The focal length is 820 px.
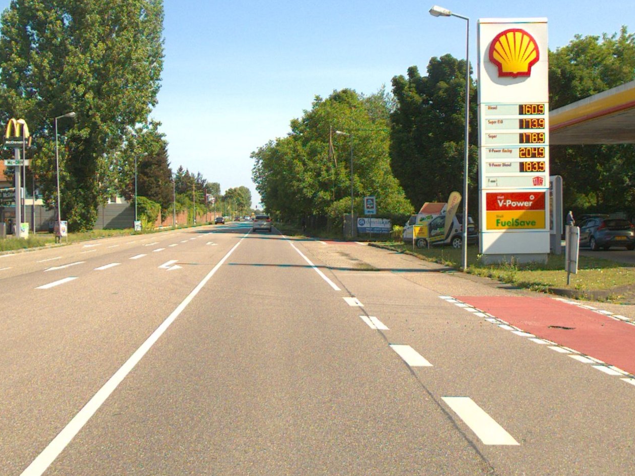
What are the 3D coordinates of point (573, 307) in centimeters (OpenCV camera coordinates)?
(453, 117, 1455)

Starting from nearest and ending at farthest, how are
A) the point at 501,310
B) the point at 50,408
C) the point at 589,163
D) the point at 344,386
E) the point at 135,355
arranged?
the point at 50,408, the point at 344,386, the point at 135,355, the point at 501,310, the point at 589,163

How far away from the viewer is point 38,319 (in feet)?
38.3

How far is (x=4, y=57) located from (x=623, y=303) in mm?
72499

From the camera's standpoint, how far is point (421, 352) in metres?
9.29

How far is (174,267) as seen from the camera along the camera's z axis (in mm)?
23556

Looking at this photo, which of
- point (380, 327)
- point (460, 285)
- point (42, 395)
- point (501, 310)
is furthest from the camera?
point (460, 285)

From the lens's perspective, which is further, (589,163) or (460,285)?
(589,163)

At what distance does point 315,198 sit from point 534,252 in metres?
45.8

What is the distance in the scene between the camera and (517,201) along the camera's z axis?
24315mm

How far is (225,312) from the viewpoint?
514 inches

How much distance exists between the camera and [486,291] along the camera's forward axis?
56.4ft

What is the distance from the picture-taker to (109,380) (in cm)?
745

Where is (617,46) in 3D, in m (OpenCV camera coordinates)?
(21.46, -13.08, 58.65)

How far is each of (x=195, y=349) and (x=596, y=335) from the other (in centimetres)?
546

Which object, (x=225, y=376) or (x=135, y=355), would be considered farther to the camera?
(x=135, y=355)

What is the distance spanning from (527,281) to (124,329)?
420 inches

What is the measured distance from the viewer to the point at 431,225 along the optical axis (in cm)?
3628

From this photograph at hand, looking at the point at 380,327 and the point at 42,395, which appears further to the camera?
the point at 380,327

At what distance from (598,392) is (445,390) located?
1359 mm

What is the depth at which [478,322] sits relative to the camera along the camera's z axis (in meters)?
12.3

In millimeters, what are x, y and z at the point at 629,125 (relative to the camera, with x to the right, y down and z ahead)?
(12563, -4324, 33075)

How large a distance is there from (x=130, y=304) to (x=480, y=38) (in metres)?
14.7
